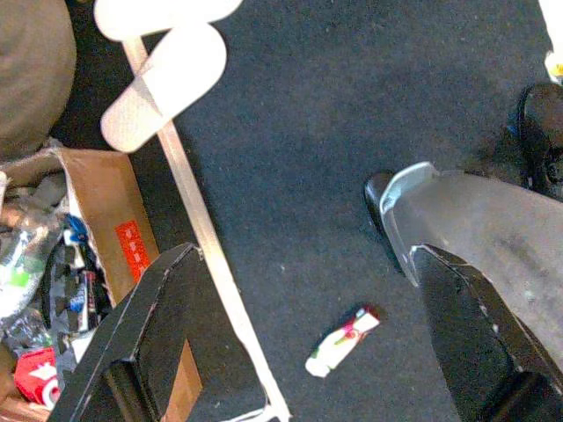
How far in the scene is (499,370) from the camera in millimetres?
69

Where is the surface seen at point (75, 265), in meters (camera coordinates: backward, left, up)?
(-0.571, 0.330, -0.084)

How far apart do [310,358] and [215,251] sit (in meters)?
0.255

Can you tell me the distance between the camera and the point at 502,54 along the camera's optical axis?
22.34 inches

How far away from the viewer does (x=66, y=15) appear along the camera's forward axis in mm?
519

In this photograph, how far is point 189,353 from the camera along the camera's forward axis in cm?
64.9

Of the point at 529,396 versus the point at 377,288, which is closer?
the point at 529,396

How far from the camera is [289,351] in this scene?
0.646 metres

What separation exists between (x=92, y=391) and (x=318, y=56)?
0.609 metres

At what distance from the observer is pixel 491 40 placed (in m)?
0.567

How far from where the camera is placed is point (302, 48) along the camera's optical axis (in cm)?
59.1

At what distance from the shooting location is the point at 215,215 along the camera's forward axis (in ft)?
2.072

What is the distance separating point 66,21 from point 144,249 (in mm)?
355

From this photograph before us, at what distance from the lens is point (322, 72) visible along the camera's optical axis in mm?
592

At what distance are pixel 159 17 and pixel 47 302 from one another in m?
0.501

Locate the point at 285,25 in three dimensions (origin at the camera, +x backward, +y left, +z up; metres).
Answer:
(-0.589, -0.004, 0.308)

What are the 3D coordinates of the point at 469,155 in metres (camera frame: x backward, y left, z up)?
(-0.587, -0.305, 0.094)

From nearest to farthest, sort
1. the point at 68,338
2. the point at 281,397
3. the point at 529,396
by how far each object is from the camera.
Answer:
the point at 529,396 → the point at 68,338 → the point at 281,397

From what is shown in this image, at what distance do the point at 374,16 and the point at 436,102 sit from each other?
0.563 ft

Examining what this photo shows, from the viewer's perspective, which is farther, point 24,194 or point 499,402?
point 24,194

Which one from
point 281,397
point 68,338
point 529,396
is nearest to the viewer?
point 529,396

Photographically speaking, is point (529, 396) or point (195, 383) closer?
point (529, 396)

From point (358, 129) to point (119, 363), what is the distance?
0.579 meters
